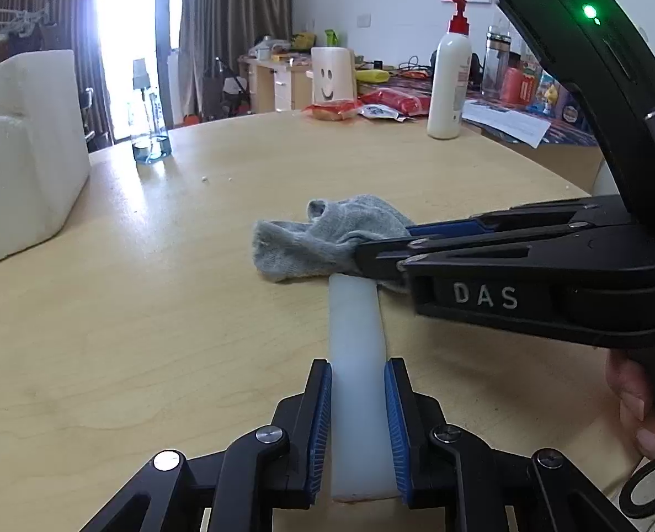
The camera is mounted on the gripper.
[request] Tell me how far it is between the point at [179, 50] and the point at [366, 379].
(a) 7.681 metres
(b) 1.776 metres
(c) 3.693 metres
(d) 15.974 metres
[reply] c
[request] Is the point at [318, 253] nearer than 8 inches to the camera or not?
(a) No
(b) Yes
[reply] b
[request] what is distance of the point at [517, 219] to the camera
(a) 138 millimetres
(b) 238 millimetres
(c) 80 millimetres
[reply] a
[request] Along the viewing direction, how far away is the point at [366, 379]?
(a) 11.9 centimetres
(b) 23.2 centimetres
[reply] a
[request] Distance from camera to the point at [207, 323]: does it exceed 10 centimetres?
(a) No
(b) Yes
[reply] b
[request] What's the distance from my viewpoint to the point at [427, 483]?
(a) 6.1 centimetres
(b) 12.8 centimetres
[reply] a
